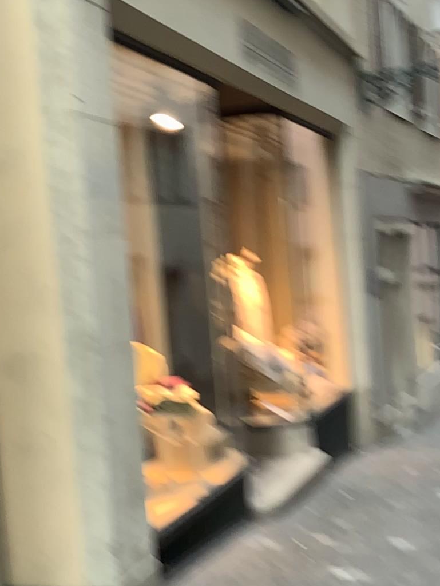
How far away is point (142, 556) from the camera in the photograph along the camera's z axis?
423 centimetres

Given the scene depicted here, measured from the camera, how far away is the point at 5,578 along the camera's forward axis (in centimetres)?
419

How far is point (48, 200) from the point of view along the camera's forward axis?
4.01 meters

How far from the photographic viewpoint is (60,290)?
4025 mm

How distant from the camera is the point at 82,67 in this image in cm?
404

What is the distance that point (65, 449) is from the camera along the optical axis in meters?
4.07

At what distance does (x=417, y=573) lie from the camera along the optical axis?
483cm
